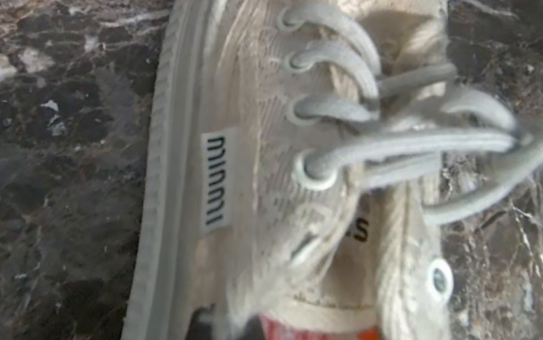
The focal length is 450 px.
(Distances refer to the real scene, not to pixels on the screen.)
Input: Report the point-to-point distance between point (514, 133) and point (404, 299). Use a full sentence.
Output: The estimated distance from point (404, 299) to point (514, 133) is 0.042 m.
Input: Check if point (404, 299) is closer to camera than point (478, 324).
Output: Yes
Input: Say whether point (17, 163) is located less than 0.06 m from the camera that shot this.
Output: No
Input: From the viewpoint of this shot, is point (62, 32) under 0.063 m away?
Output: No
